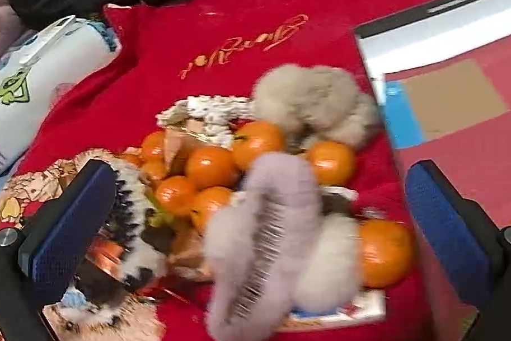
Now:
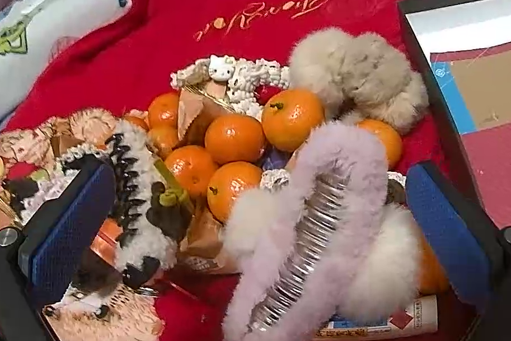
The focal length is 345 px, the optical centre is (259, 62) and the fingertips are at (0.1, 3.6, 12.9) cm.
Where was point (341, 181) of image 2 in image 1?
[280, 198]
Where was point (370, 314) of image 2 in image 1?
[320, 305]
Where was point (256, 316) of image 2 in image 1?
[232, 312]
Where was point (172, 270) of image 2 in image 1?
[164, 278]
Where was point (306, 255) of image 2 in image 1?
[265, 259]
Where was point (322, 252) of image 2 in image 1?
[276, 256]
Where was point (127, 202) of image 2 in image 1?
[125, 227]
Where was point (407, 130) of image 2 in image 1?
[359, 148]
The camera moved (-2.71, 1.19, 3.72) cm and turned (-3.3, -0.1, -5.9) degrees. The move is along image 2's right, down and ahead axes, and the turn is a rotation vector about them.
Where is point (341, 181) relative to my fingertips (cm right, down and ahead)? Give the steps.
In image 1: (280, 198)
Lens distortion: small
Without the rotation = (280, 198) rotated by (3.3, 0.1, 5.9) degrees = (267, 177)
Shift in x = 267 - 341 = -74 px
Pixels from centre = 267 - 259 = 8 px
Depth = (focal length · move right - pixels from centre · move ahead) / shift = (345 · (-2.71) - 8 · 3.72) / (-74) = (-934.95 - 29.76) / (-74) = -964.71 / (-74) = 13.0 cm
Right of the camera ≈ 3.3 cm
Down from the camera ≈ 4.8 cm
From the fingertips = (right, down, depth) - fingertips = (3.3, 4.8, 13.0) - (0.1, 3.6, 12.9) = (3.2, 1.2, 0.1) cm
Between the fingers? maybe
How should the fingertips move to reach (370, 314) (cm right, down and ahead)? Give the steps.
In image 1: (320, 305)
Lens distortion: too large to triangulate
Estimated depth ≈ 11.0 cm
Right of the camera ≈ 4.6 cm
Down from the camera ≈ 10.5 cm
From the fingertips = (right, down, depth) - fingertips = (4.6, 10.5, 11.0) - (0.1, 3.6, 12.9) = (4.5, 6.9, -1.9) cm
Between the fingers? no
